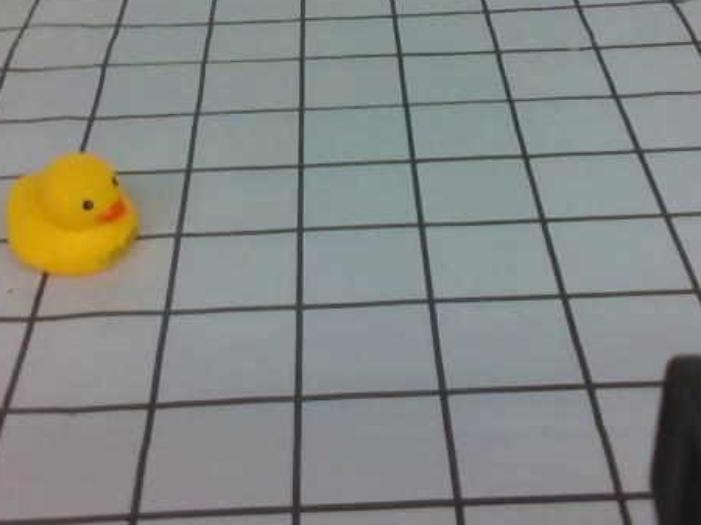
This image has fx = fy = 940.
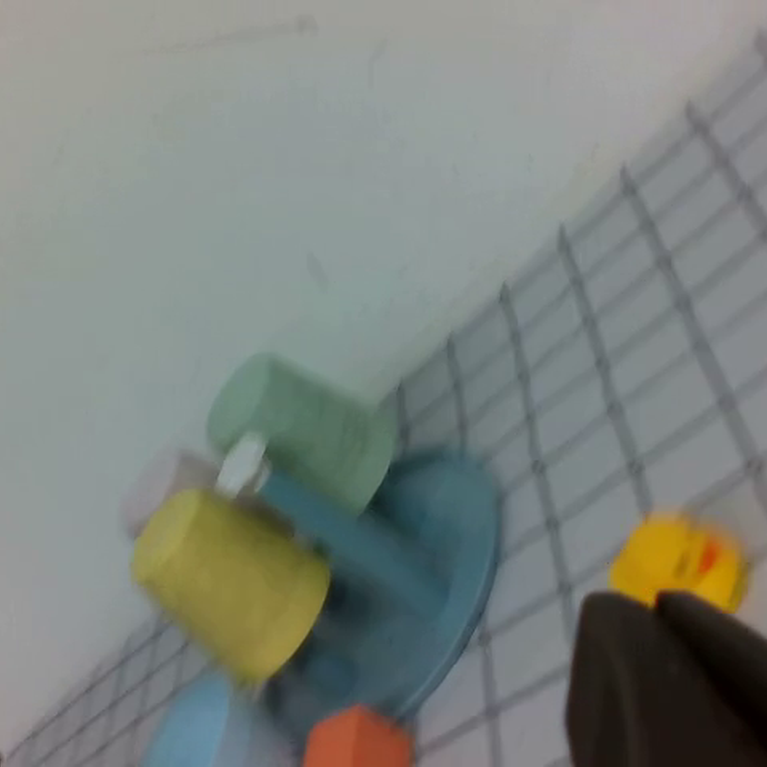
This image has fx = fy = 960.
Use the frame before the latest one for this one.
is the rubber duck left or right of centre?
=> Left
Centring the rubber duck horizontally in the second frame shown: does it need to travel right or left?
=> Left
